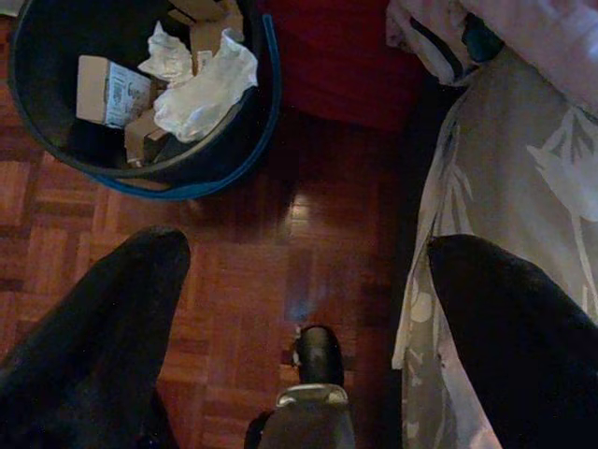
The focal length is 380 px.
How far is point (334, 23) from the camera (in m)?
0.47
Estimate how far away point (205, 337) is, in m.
0.66
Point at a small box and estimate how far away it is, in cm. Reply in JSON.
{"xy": [113, 93], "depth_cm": 51.6}
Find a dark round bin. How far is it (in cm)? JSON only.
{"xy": [57, 30], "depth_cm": 47.3}
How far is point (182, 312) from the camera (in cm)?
66.4
